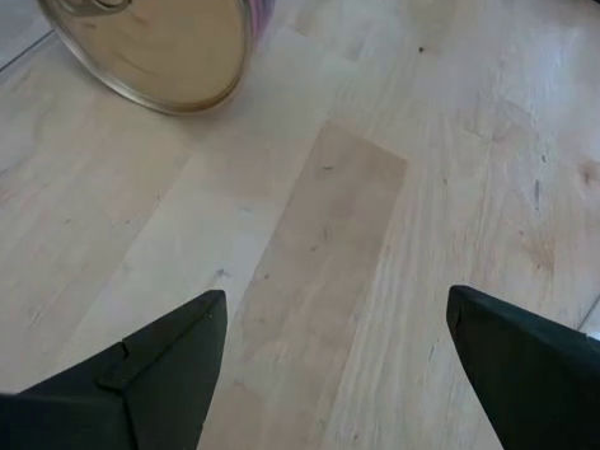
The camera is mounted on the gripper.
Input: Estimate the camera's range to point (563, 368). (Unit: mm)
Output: About 65 mm.
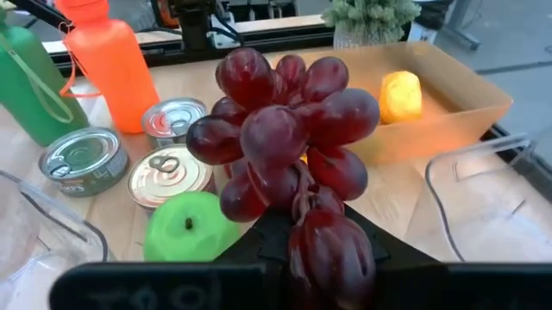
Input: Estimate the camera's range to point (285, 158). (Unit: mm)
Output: About 82 mm.
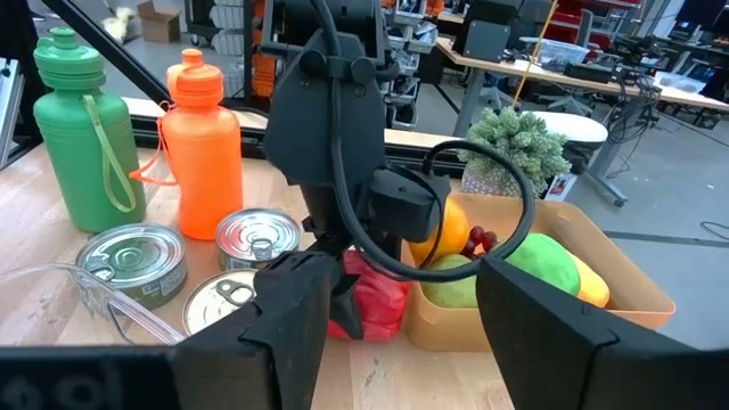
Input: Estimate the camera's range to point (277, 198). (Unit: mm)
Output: About 503 mm.
